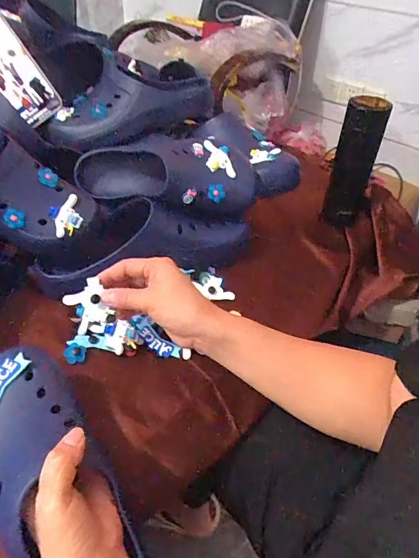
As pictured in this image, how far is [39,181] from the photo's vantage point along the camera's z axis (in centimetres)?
51.6

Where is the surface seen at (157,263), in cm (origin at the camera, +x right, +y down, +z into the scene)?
(-5.5, -1.6, 42.3)

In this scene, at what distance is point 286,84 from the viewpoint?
1452 mm

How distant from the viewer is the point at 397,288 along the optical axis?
0.652 meters

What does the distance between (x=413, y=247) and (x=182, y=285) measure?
1.443ft

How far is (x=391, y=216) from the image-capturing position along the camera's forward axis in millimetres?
688

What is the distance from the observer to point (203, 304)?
1.352ft

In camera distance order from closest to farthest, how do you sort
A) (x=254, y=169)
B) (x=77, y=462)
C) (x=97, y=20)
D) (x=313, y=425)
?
1. (x=77, y=462)
2. (x=313, y=425)
3. (x=254, y=169)
4. (x=97, y=20)

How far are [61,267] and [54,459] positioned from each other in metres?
0.291

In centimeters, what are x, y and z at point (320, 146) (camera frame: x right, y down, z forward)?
(42.4, -50.8, 153.7)

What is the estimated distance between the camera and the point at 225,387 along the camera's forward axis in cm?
47.5

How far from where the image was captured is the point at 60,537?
284 millimetres

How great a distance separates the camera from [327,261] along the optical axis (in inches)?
25.53

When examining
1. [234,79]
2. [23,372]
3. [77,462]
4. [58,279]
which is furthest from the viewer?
[234,79]

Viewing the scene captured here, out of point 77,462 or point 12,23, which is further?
point 12,23

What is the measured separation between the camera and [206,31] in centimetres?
166.8

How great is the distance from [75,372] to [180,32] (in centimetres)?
172.2

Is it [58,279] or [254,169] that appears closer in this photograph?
[58,279]

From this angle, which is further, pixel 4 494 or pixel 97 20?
pixel 97 20

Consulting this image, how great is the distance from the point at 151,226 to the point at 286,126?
1.154 metres

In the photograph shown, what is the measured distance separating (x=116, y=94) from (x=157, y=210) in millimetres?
283

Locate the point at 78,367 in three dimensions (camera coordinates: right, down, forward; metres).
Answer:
(-0.153, 0.104, 0.466)

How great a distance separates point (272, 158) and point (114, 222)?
26.1cm
